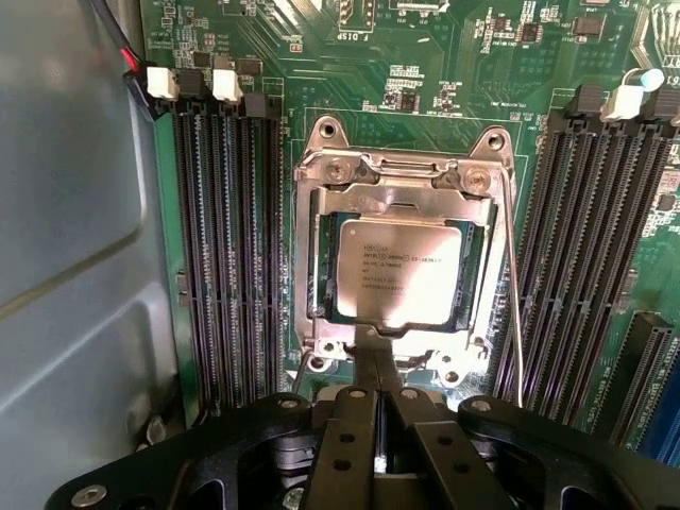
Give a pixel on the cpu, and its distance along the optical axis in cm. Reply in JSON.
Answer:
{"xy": [402, 272], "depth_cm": 15.0}

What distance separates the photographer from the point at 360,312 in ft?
0.52

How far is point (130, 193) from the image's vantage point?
0.14m

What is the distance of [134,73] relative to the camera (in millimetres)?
127

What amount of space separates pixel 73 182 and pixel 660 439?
0.752 ft

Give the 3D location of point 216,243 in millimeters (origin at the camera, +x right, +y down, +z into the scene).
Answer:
(-47, -6, 159)

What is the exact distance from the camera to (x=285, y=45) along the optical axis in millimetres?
134

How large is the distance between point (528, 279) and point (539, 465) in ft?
0.26

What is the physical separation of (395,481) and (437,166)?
0.10 m

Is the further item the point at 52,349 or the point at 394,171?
the point at 394,171

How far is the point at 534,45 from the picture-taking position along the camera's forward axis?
0.13 metres

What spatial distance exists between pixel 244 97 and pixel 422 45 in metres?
0.06

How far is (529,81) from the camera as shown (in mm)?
130

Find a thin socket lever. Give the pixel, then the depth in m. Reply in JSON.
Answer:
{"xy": [516, 322], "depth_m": 0.158}

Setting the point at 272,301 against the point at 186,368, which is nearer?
the point at 272,301

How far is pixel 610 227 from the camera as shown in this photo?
5.55 inches

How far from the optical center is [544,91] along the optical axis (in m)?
0.13

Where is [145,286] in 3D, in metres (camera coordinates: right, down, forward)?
(-0.074, 0.010, 0.158)

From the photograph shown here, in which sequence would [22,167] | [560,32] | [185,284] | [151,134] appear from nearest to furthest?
1. [22,167]
2. [560,32]
3. [151,134]
4. [185,284]
